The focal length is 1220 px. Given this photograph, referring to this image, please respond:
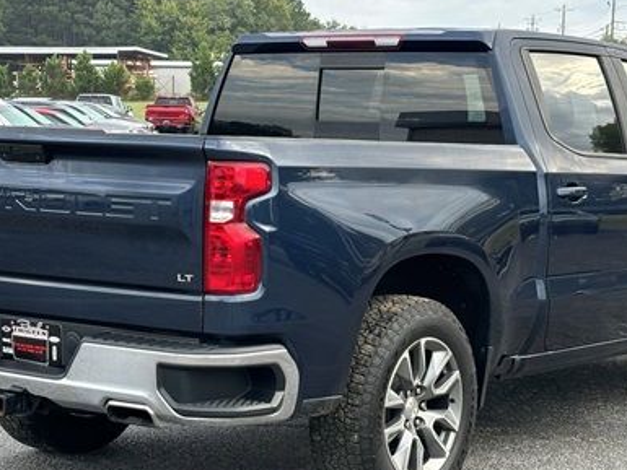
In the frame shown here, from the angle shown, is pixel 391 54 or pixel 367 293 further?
pixel 391 54

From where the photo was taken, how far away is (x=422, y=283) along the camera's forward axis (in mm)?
5149

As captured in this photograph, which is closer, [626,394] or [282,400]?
[282,400]

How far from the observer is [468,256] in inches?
193

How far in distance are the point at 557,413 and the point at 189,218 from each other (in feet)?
10.4

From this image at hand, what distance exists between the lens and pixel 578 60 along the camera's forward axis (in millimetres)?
5918

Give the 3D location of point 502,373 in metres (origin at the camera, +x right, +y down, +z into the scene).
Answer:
(0.83, 0.61, 5.32)

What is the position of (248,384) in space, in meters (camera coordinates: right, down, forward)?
(-0.23, 0.52, 4.23)

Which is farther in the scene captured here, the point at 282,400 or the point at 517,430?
the point at 517,430

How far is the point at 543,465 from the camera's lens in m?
5.50

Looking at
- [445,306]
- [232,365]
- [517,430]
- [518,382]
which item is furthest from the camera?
[518,382]

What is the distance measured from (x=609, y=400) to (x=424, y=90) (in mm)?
2396

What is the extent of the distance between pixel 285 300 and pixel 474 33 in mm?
1919

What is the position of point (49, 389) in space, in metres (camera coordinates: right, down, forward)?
(-0.94, 0.55, 4.34)

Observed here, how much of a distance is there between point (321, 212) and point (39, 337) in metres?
1.13

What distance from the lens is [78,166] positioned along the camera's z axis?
4356mm

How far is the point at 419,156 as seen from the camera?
187 inches

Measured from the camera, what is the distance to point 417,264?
4.98 meters

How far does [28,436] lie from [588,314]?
2.62m

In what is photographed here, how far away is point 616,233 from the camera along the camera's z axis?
5.74 meters

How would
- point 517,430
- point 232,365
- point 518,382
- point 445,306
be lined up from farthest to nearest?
point 518,382 → point 517,430 → point 445,306 → point 232,365

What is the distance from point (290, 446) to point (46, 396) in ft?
5.71

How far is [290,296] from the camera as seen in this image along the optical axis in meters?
4.21
